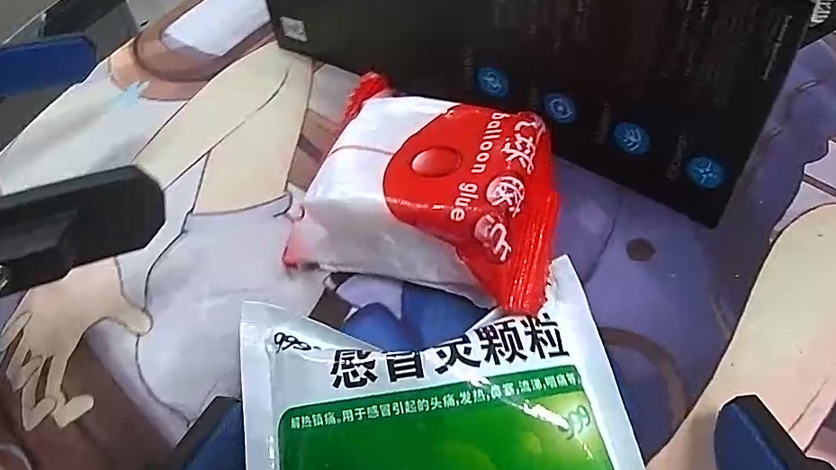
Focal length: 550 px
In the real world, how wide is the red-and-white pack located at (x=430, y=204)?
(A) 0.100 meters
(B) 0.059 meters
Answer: (B) 0.059 meters
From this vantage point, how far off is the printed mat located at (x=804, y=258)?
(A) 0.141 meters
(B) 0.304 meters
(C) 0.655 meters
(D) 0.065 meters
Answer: (A) 0.141 meters
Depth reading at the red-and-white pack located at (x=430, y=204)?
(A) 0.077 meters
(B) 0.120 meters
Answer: (B) 0.120 meters
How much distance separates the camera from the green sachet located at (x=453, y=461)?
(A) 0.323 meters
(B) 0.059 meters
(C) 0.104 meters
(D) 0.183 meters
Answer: (C) 0.104 meters
